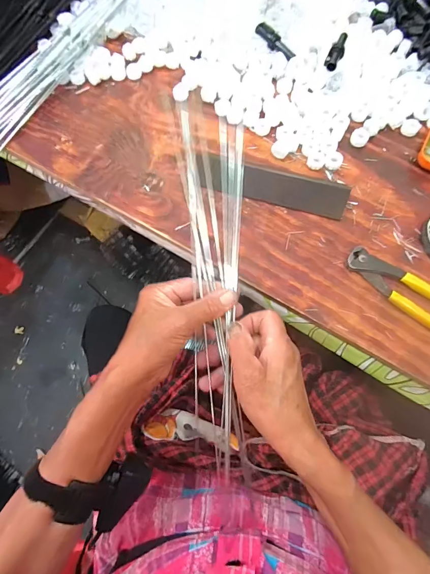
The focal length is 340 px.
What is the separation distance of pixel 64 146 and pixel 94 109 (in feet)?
0.243

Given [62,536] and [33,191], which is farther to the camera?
[33,191]

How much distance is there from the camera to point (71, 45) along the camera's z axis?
50.6 cm

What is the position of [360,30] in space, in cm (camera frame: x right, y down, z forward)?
(21.6, -37.9, 50.2)

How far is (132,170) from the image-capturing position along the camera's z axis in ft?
1.501

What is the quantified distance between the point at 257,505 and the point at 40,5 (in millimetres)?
780

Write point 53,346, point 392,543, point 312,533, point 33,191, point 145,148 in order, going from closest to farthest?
point 392,543 < point 312,533 < point 145,148 < point 53,346 < point 33,191

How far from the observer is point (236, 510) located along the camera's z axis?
1.315ft

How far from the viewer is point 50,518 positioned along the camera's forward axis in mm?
284

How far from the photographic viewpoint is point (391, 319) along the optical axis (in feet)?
1.219

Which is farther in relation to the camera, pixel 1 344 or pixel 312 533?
pixel 1 344

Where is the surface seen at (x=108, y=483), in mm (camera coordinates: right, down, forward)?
(-100, 184, 318)

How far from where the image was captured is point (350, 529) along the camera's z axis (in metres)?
0.270

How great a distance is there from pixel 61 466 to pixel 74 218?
3.790 ft

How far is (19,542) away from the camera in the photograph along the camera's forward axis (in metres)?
0.270

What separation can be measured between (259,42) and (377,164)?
0.247m

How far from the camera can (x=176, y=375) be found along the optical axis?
46.6 cm

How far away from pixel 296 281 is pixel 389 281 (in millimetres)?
103

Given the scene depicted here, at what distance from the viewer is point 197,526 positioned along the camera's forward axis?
390 mm

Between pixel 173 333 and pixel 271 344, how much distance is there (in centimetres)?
9.0

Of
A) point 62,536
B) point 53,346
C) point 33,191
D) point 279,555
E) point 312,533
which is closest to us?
point 62,536

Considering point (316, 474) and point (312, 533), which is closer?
point (316, 474)

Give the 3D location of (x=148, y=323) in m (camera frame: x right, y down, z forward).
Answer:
(-0.062, 0.034, 0.312)
